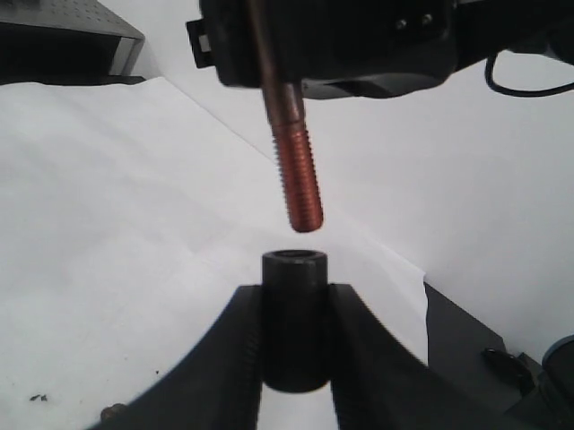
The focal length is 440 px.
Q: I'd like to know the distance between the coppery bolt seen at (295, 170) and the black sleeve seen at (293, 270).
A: ~2.4 cm.
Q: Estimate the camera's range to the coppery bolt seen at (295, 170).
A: ~10.8 cm.
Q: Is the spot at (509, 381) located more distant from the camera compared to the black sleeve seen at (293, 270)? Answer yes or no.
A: Yes.
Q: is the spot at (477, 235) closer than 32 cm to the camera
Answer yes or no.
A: No.
